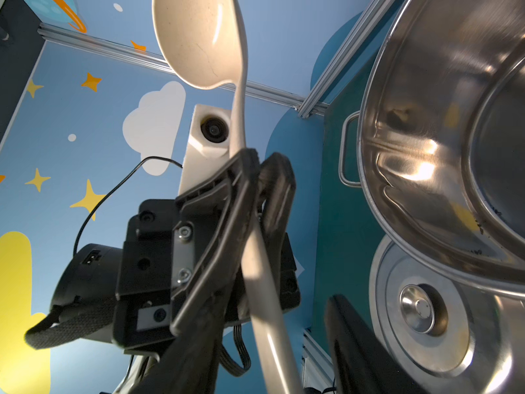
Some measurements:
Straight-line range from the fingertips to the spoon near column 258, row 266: 0.9 in.
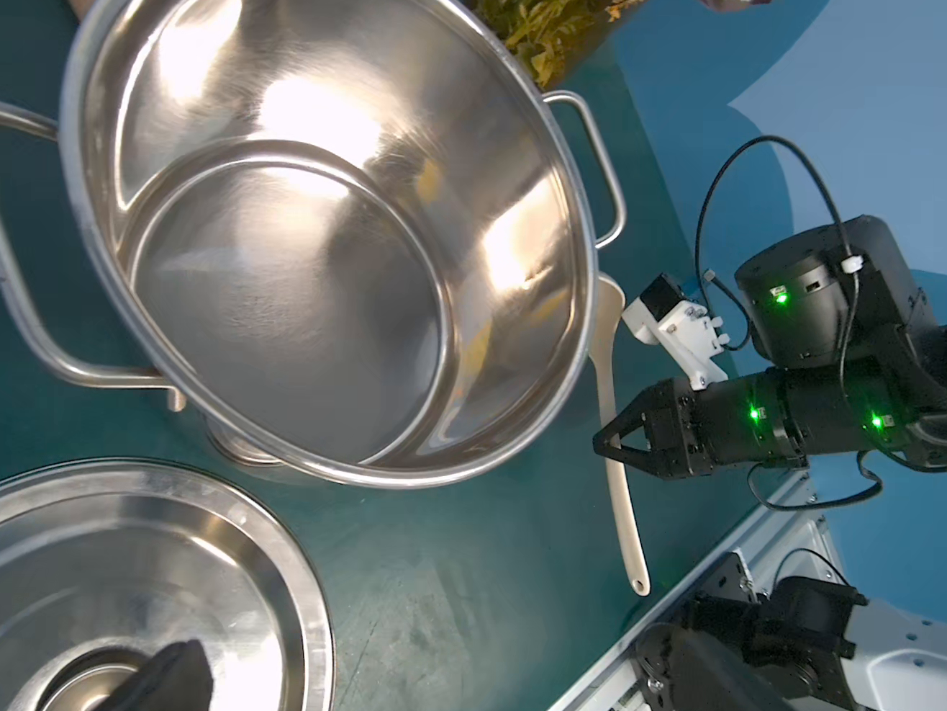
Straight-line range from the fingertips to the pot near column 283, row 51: 11.7 in.
